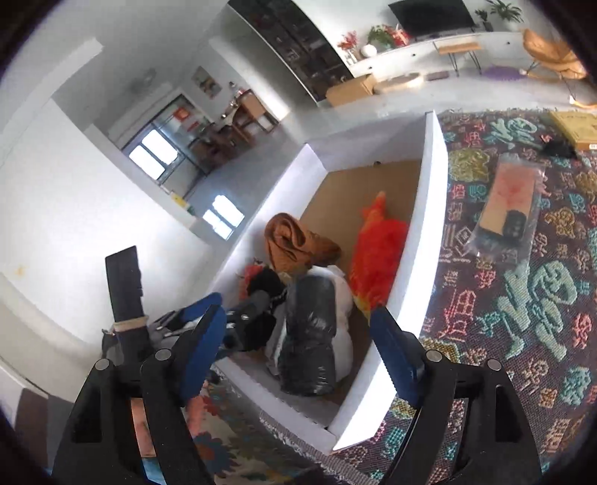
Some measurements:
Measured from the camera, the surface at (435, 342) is 0.204 metres away.
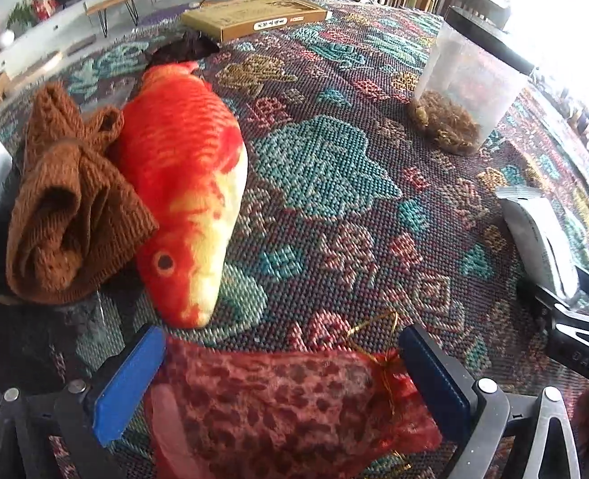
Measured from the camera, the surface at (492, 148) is 0.230 metres away.
